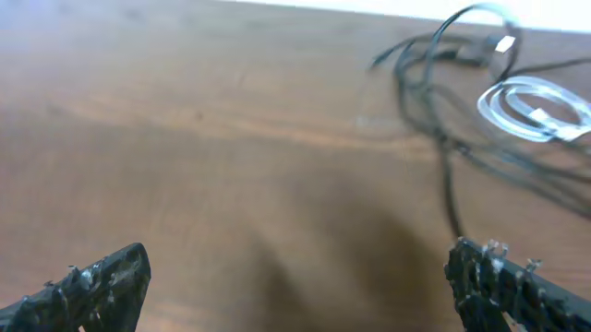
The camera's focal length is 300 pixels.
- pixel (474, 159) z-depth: 274 millimetres
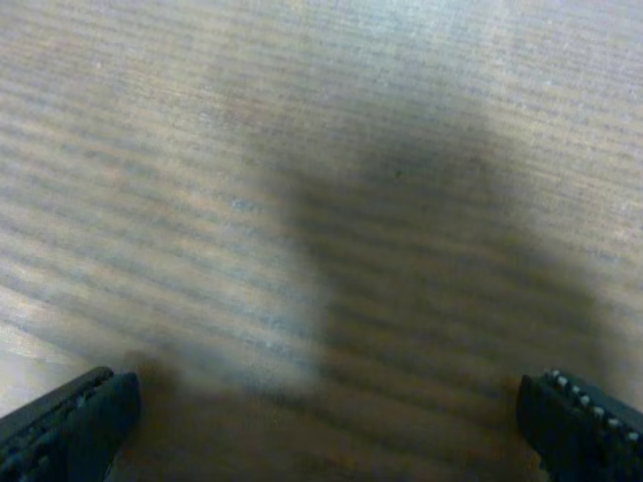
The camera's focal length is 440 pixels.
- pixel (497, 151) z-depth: 125 millimetres
